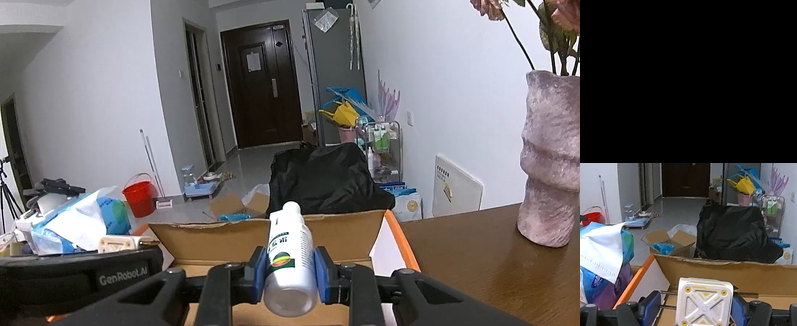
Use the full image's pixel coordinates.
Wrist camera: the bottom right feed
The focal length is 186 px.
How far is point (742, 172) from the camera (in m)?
2.21
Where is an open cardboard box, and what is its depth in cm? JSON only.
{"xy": [732, 274], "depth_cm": 30.1}
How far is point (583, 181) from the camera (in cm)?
216.6
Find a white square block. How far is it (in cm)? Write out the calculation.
Position in the image: (704, 305)
Endpoints: (676, 303), (731, 307)
Size in the image = √((731 − 676)² + (307 − 303)²) = 55 px
Real size ≈ 3.8 cm
Depth = focal length × real size / size in the image = 186 × 3.8 / 55 = 12.9 cm
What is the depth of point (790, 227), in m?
1.50
